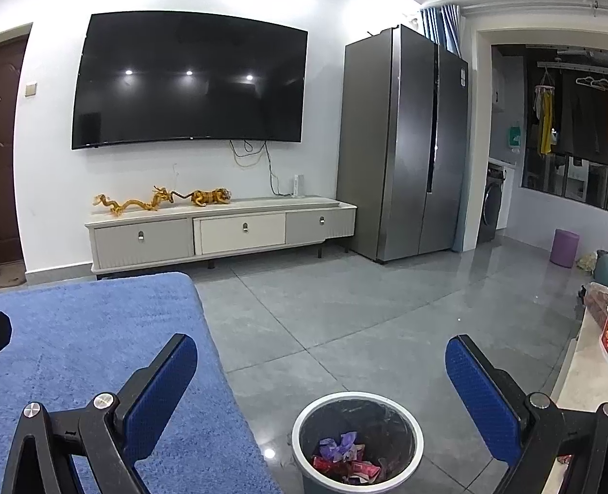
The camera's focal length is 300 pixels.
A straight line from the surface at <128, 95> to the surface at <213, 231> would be 1.00 m long.
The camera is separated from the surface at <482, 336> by 1.19 m.
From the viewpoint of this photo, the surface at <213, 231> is 1.68 m away.
